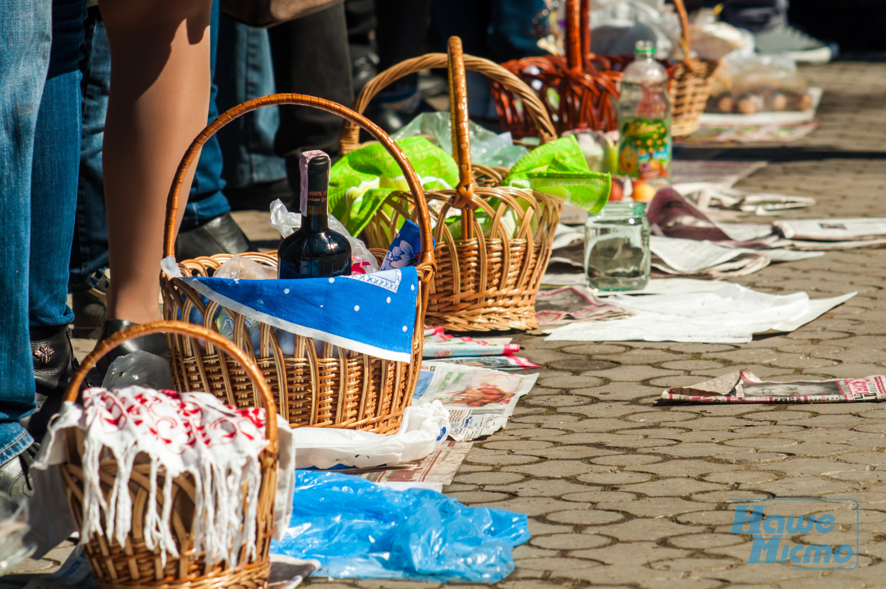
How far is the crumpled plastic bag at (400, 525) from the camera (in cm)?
603.6
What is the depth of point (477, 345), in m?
6.542
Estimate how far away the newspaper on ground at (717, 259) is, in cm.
697.5
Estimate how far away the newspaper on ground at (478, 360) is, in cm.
651.2
